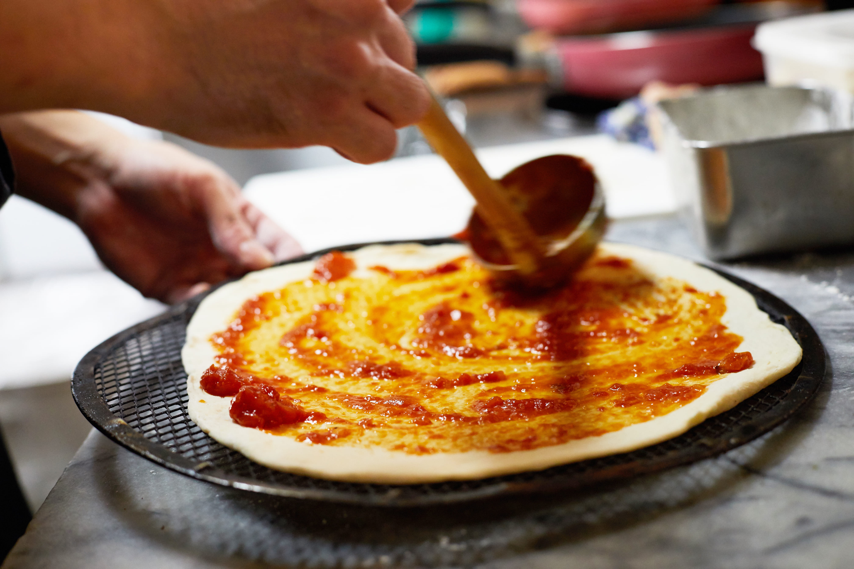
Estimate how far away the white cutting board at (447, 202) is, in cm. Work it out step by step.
Endpoints: (262, 211), (666, 167)
True span: about 27.6 cm
Apparent span = sqrt((666 - 262)^2 + (211 - 167)^2) = 406 px
Focal length: about 1680 px
Depth = focal length * true span / apparent span = 1680 * 27.6 / 406 = 114.2 cm
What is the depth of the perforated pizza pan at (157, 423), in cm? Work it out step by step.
Endpoints: (80, 409), (824, 376)
True span: about 33.3 cm
Apparent span = sqrt((824 - 80)^2 + (409 - 376)^2) = 745 px
Depth = focal length * true span / apparent span = 1680 * 33.3 / 745 = 75.1 cm
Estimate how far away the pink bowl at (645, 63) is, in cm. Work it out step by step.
Endpoints: (562, 71), (761, 54)
True span: about 15.3 cm
Apparent span = sqrt((761 - 562)^2 + (71 - 54)^2) = 200 px
Depth = focal length * true span / apparent span = 1680 * 15.3 / 200 = 128.5 cm
